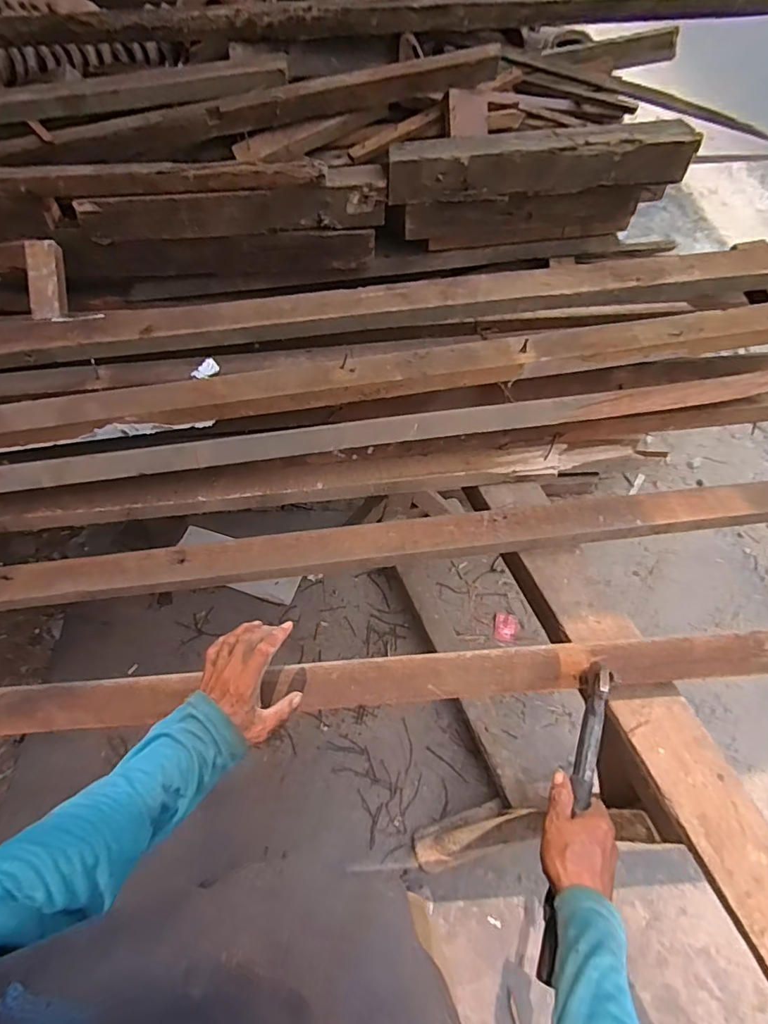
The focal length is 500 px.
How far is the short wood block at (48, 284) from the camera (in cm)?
96.6
